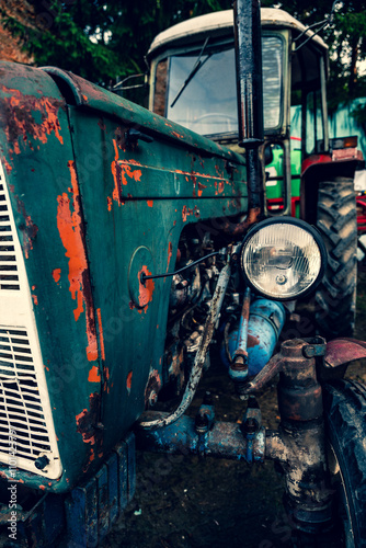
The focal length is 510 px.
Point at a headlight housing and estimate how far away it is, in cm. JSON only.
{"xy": [283, 258], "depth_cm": 102.3}
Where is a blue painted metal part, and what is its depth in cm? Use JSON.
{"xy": [259, 334], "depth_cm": 131.9}
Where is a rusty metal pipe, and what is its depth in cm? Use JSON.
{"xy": [301, 437], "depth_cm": 100.4}
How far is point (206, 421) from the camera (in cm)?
101.1
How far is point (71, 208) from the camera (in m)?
0.76
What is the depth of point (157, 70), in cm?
176.0
